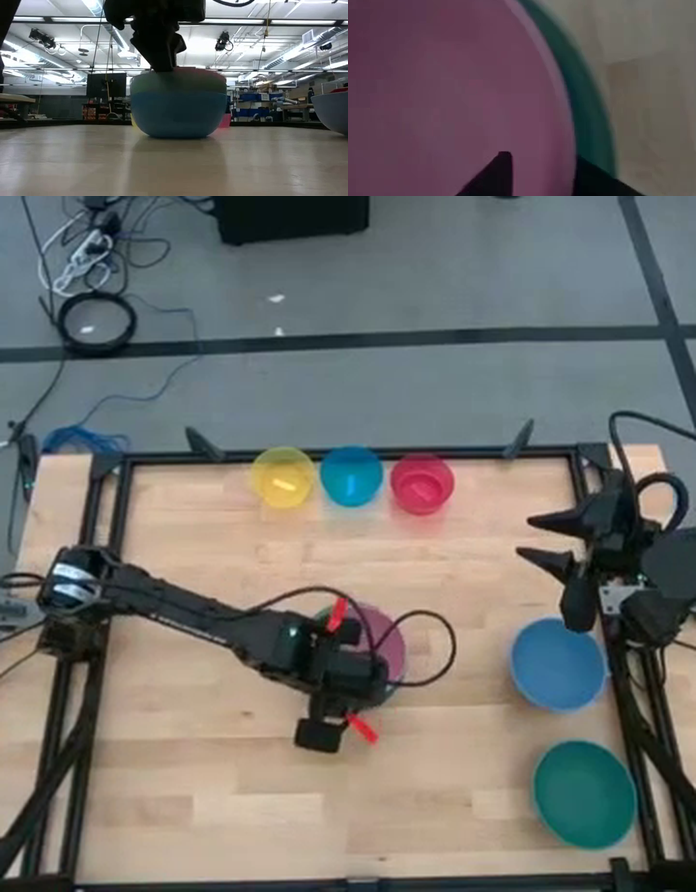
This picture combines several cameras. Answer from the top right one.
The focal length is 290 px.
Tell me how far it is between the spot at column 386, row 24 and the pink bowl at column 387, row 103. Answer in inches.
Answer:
1.5 in
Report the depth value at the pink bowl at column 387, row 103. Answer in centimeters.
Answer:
14.3 cm
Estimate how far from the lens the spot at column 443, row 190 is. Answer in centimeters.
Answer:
13.7 cm
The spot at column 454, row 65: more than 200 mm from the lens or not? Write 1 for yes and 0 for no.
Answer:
0
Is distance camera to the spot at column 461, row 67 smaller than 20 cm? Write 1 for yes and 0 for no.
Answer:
1
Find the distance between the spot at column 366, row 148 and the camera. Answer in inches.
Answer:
5.5 in
